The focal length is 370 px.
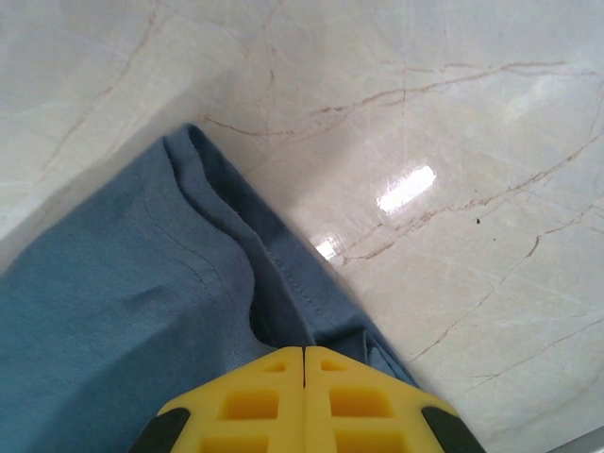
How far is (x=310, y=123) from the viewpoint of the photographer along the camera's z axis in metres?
0.117

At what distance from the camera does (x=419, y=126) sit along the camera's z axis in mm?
120

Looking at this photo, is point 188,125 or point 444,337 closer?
point 188,125

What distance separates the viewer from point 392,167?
0.412 ft

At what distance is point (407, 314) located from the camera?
15.4 cm

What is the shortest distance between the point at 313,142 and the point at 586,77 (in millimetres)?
89

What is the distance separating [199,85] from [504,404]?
0.200 metres

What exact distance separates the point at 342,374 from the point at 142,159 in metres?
0.089

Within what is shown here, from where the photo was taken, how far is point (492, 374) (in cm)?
17.3

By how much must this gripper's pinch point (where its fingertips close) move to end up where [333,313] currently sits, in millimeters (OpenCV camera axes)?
(13, -1, 55)

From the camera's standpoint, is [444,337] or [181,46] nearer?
[181,46]

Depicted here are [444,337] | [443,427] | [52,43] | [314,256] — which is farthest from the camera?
[444,337]

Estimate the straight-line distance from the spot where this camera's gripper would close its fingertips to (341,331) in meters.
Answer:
0.063

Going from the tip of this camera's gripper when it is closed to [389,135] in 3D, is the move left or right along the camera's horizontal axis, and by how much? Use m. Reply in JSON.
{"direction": "right", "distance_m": 0.028}

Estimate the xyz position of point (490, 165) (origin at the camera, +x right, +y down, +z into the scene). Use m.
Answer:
(0.067, -0.022, 0.127)

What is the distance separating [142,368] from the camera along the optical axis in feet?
0.486

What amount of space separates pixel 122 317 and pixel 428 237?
11.9cm

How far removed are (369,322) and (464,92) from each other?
0.092m

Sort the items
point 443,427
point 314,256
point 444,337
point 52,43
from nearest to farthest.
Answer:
point 443,427, point 52,43, point 314,256, point 444,337

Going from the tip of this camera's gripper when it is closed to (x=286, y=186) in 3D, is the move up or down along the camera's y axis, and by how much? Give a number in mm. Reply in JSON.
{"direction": "up", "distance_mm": 49}

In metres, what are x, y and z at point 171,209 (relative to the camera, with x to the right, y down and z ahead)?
(-0.042, -0.006, 0.122)

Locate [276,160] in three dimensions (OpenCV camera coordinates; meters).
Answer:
(-0.007, -0.022, 0.122)

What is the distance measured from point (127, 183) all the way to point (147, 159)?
0.42 inches

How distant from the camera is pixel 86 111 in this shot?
0.366 feet

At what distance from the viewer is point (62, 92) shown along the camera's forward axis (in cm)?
10.9

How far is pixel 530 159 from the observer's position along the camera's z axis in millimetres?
127
